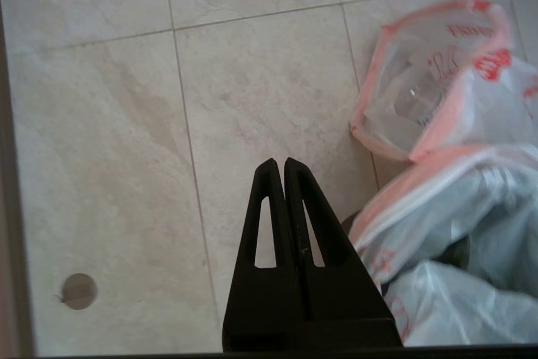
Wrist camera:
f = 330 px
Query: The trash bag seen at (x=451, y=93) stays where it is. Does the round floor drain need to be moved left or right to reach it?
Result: right
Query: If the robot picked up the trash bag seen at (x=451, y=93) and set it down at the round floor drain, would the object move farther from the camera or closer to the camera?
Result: farther
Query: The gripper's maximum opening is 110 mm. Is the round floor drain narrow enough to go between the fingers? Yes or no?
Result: yes
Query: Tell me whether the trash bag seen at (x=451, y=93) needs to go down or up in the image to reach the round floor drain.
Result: down
